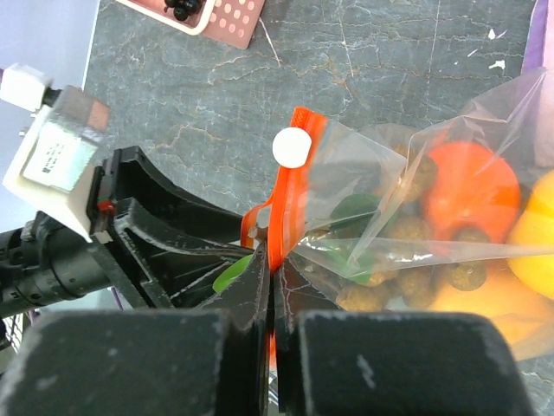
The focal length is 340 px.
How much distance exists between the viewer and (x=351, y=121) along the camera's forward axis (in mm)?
335

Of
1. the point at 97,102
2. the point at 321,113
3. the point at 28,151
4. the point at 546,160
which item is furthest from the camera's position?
the point at 321,113

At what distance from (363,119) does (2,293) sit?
12.11 inches

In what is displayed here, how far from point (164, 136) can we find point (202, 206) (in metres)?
0.282

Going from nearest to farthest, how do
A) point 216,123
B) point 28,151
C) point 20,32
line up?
point 28,151, point 216,123, point 20,32

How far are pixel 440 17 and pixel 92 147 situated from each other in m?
0.292

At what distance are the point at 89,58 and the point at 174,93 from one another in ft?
0.792

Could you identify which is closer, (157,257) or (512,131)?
(157,257)

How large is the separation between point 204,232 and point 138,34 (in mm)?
405

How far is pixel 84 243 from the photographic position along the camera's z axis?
20.5 centimetres

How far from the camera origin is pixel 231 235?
0.899 feet

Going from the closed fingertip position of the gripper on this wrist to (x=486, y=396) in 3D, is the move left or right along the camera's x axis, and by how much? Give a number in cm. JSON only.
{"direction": "right", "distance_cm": 2.0}

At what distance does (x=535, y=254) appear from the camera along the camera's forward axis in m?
0.234

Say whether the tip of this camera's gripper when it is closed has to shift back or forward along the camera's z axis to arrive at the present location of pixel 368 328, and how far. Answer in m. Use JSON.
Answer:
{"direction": "back", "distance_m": 0.116}

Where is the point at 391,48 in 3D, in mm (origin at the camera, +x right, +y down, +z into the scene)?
(106, -148, 308)

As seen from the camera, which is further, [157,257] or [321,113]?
[321,113]

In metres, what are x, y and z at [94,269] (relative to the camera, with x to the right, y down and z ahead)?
(-0.113, 0.037, 0.209)

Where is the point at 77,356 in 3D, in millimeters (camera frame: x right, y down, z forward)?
(-19, 14, 31)

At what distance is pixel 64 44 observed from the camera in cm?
60.4

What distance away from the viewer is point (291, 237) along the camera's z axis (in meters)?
0.133

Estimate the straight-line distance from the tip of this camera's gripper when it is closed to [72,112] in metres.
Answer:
0.111

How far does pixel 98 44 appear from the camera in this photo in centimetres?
56.9

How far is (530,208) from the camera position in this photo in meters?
0.241

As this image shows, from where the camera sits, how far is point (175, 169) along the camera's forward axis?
483 mm

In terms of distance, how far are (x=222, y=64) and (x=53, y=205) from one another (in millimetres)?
320

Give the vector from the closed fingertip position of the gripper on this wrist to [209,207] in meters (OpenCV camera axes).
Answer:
(-0.050, -0.018, 0.108)
